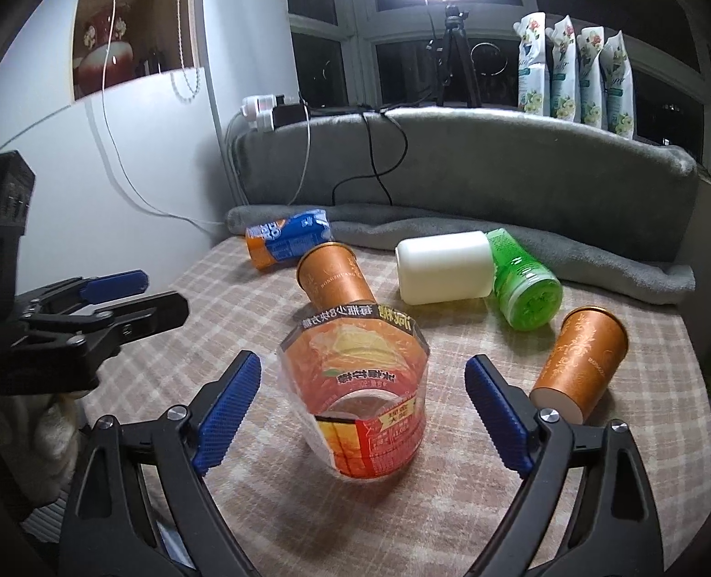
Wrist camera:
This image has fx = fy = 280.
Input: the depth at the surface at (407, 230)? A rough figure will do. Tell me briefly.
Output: It's roughly 15 in from the lens.
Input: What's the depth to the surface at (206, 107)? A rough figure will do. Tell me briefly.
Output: 18 in from the camera.
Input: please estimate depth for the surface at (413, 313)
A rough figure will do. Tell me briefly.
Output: 12 in or so.
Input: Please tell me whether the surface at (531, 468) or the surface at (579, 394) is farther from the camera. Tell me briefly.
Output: Probably the surface at (579, 394).
